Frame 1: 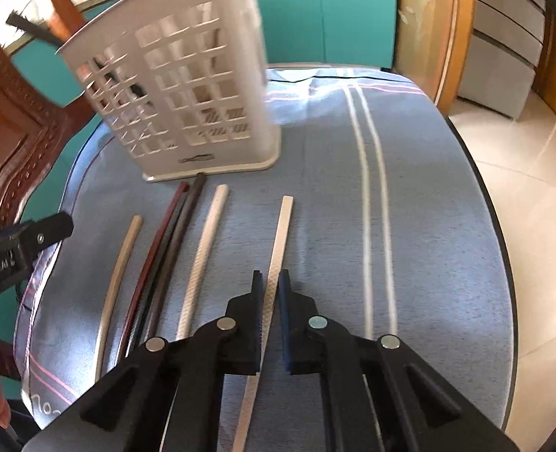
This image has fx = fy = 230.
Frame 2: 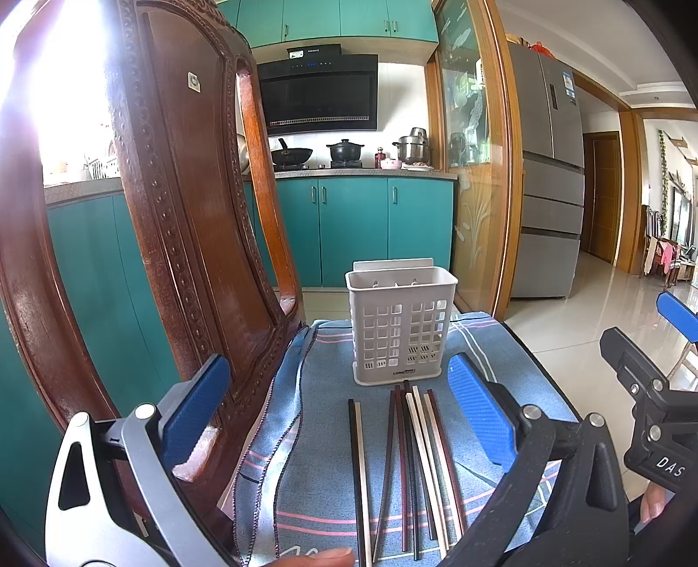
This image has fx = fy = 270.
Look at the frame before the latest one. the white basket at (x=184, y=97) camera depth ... 13.1 cm
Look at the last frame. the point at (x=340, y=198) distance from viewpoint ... 167.8 cm
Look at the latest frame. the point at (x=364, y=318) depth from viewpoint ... 40.2 cm
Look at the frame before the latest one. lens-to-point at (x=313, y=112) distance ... 21.0 cm
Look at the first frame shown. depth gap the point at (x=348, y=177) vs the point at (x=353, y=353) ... 10.0 cm
